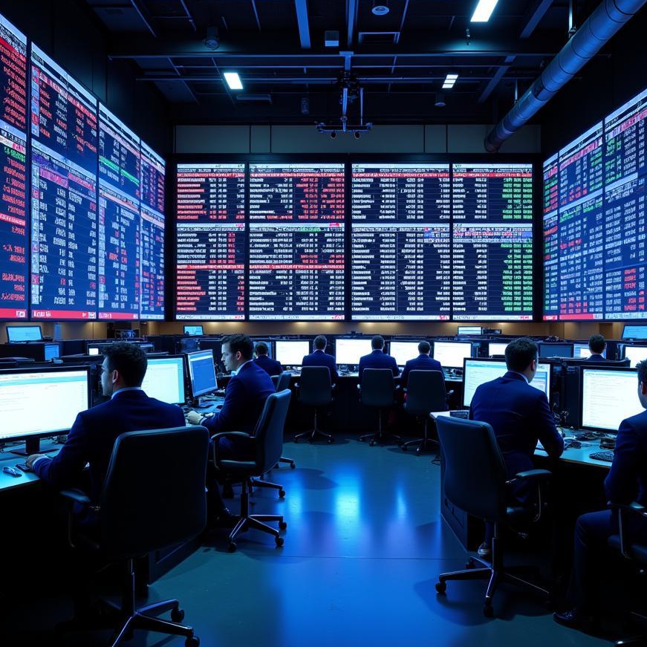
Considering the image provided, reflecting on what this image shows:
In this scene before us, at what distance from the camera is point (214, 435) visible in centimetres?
311

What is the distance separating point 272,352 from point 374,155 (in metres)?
3.62

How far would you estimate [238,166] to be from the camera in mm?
8219

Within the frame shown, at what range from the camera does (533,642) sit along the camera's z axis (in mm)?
2118

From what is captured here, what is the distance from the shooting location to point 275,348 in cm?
682

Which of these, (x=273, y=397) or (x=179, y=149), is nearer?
(x=273, y=397)

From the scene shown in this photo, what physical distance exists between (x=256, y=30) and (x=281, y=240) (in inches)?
113

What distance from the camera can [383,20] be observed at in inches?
242

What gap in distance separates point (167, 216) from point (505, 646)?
7.49 metres

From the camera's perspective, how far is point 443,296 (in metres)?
8.13

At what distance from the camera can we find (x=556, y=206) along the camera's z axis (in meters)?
7.47

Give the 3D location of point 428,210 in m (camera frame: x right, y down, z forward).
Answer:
(1.62, -1.75, 8.10)

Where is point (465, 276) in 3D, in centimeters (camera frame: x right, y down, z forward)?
(220, -73, 810)

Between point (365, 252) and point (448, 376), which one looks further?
point (365, 252)

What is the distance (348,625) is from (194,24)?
6478 millimetres

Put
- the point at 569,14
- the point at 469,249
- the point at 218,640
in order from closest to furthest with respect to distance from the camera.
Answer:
the point at 218,640 → the point at 569,14 → the point at 469,249

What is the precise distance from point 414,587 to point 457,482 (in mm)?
591

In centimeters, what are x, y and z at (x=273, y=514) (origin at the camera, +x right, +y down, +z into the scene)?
(-35, 135, 372)

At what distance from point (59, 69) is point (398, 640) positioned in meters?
5.71

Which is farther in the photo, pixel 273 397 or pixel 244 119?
pixel 244 119

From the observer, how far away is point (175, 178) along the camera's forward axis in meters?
8.27

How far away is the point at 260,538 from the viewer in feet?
10.7

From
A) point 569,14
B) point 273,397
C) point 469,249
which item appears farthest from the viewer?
point 469,249
